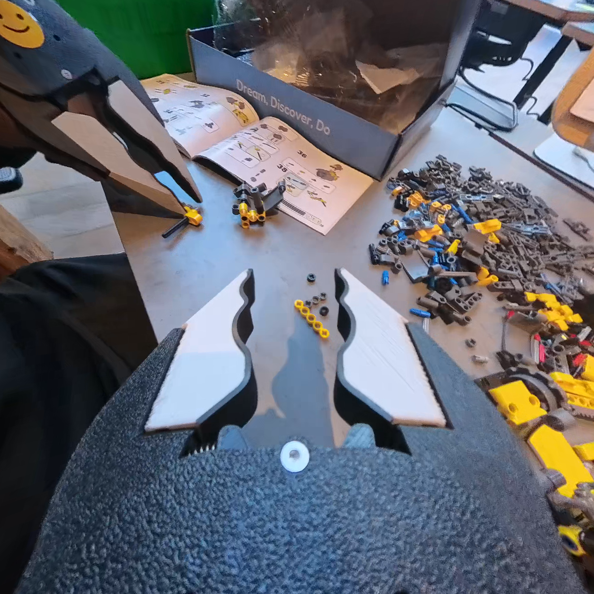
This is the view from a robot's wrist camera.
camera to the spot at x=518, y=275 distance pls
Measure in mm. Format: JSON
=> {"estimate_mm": 249}
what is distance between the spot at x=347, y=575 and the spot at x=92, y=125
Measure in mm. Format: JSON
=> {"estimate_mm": 274}
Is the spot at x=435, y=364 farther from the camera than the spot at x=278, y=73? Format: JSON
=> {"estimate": false}
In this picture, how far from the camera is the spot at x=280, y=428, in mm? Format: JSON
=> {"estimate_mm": 161}
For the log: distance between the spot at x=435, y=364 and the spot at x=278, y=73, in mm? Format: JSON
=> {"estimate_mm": 391}
